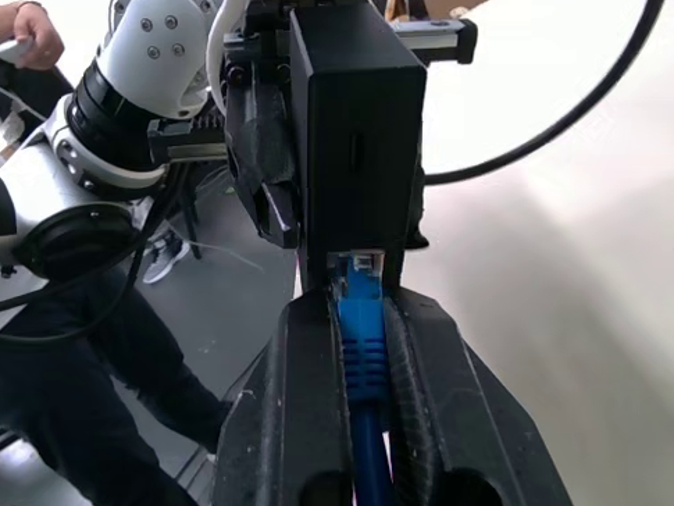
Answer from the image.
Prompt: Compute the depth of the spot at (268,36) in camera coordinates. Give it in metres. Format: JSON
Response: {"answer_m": 0.142}

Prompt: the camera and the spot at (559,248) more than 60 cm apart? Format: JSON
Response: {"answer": false}

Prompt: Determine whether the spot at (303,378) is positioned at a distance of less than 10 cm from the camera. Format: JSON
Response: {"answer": true}

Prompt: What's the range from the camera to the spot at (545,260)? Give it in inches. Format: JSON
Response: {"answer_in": 10.6}

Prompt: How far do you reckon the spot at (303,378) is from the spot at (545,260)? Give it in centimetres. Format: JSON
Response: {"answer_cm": 22.7}

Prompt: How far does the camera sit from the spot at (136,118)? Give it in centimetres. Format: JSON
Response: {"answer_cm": 25.6}

